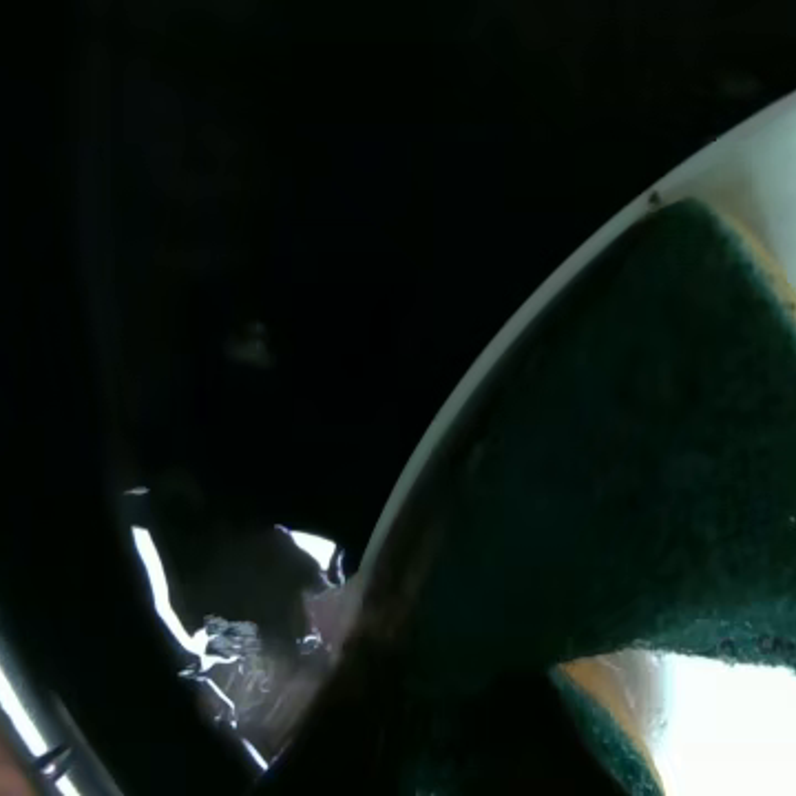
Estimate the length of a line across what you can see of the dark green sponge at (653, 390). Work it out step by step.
Physical span ~ 5.6 cm
Edge pixels: (648, 646), (657, 211)
Span in pixels = sqrt((657 - 648)**2 + (646 - 211)**2) = 435 px
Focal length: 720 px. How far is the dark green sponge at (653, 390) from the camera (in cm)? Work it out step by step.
Depth = focal length * physical span / span in pixels = 720 * 5.6 / 435 = 9.3 cm
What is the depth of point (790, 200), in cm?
9.2
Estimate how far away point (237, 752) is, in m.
0.110
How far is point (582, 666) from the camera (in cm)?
9.5
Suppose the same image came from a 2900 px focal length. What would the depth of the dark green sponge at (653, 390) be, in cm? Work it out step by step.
Depth = focal length * physical span / span in pixels = 2900 * 5.6 / 435 = 37.3 cm
